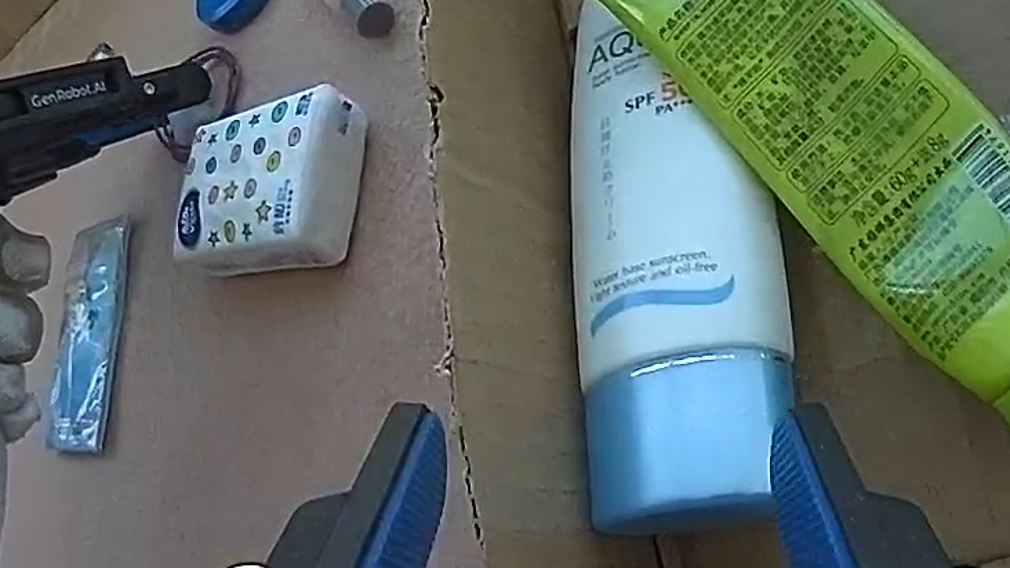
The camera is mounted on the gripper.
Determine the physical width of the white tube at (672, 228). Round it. 4 centimetres.
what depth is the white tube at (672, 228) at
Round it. 17 centimetres.
